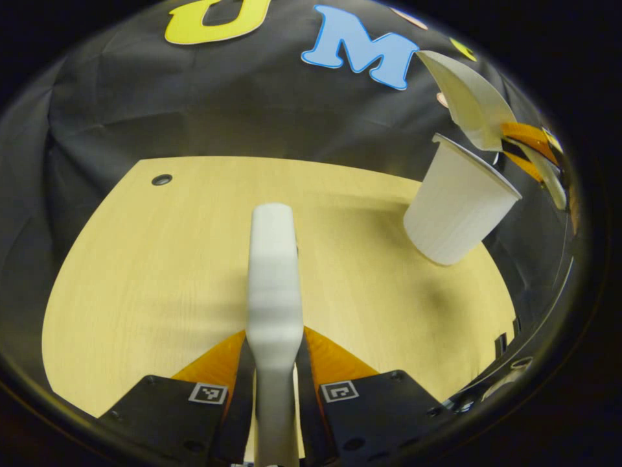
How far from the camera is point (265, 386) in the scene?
89mm

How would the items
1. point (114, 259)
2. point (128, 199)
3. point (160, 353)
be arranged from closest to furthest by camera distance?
point (160, 353)
point (114, 259)
point (128, 199)

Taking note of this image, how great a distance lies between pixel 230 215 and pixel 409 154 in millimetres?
662

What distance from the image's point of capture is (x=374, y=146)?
0.622 meters

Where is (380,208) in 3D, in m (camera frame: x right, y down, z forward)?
(0.181, -0.072, 0.509)

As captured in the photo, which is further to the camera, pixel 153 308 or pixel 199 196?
pixel 199 196

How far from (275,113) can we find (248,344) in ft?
2.019

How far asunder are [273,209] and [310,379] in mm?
136

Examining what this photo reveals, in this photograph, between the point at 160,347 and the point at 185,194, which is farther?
the point at 185,194

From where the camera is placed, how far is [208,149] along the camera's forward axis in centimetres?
52.5

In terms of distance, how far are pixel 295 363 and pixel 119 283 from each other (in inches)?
12.05

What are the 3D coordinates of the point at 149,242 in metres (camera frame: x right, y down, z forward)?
(-0.279, 0.017, 0.282)

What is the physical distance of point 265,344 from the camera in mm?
102

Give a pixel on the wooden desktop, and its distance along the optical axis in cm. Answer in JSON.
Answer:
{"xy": [149, 272], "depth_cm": 24.4}

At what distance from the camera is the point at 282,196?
0.450 meters

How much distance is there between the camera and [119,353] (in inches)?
5.41

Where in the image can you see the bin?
[457,201]

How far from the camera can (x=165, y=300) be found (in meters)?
0.223

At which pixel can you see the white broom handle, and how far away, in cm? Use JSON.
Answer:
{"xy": [273, 272], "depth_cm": 12.8}

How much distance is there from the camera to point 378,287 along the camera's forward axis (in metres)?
0.330

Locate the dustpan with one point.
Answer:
[470,97]
